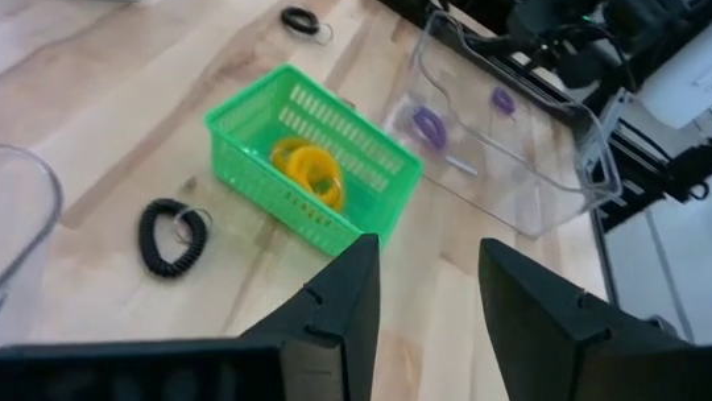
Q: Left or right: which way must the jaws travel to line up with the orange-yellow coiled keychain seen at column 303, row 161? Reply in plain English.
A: Relative to the gripper, the orange-yellow coiled keychain seen at column 303, row 161 is on the left.
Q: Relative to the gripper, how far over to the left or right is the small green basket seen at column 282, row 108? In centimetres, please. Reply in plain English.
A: Compared with the fingertips, the small green basket seen at column 282, row 108 sits off to the side by 11.8 cm to the left.
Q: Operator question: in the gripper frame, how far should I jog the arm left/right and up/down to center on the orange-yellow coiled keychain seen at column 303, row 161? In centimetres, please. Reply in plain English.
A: To center the orange-yellow coiled keychain seen at column 303, row 161 on the tool axis, the gripper moves 9.0 cm to the left and 5.2 cm down.
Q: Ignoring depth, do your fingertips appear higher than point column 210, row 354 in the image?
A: Yes.
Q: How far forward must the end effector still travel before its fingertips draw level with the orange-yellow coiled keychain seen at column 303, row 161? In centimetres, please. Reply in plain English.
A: The fingertips would draw level with the orange-yellow coiled keychain seen at column 303, row 161 after a forward move of 25.1 cm.
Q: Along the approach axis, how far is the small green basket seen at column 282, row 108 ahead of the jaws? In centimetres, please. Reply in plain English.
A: Along the gripper's pointing direction, the small green basket seen at column 282, row 108 lies ahead of the fingertips by 30.1 cm.
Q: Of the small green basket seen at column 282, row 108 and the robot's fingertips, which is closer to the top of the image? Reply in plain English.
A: The small green basket seen at column 282, row 108 is closer to the top edge than the robot's fingertips.
